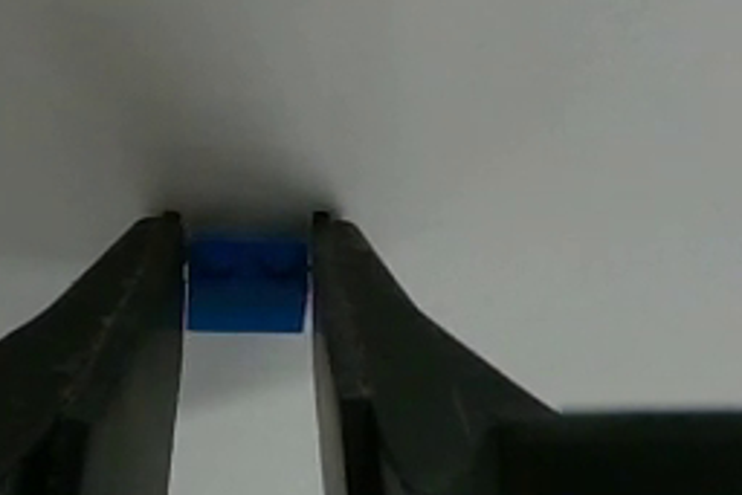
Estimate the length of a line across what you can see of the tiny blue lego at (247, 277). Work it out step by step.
Physical span ≈ 1.3 cm
Edges: (247, 235), (247, 331)
Span in the image = 331 - 235 = 96 px
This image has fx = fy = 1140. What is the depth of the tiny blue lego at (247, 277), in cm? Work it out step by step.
Distance from the camera = focal length × physical span / span in the image = 1140 × 1.3 / 96 = 15.4 cm
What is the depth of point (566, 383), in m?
0.169
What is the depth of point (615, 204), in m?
0.144
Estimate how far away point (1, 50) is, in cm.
12.5
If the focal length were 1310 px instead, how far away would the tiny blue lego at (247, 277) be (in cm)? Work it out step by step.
Distance from the camera = focal length × physical span / span in the image = 1310 × 1.3 / 96 = 17.7 cm
